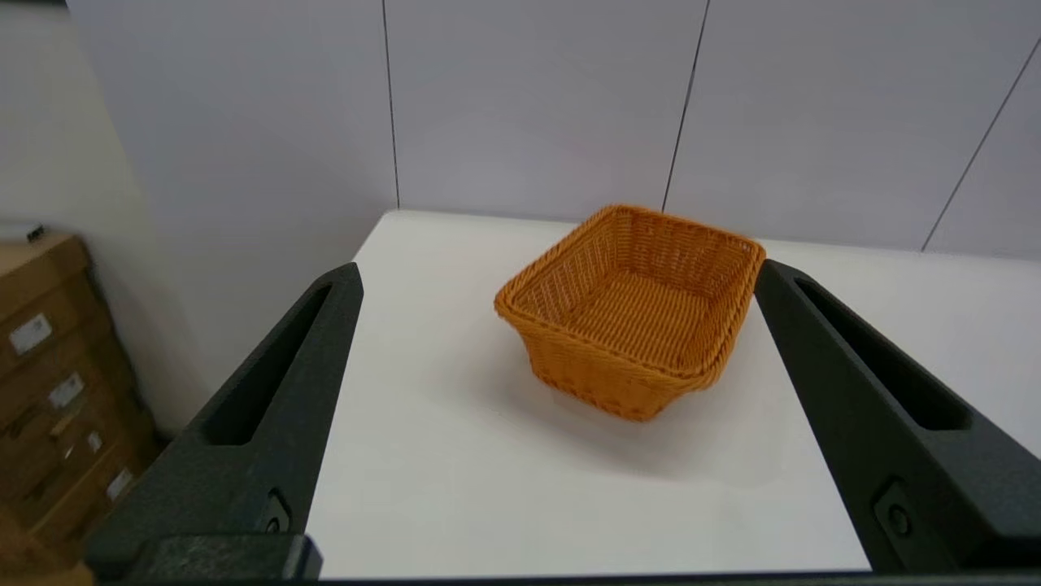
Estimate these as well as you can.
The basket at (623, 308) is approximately 194 mm in width.
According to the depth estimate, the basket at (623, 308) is 601 mm from the camera.
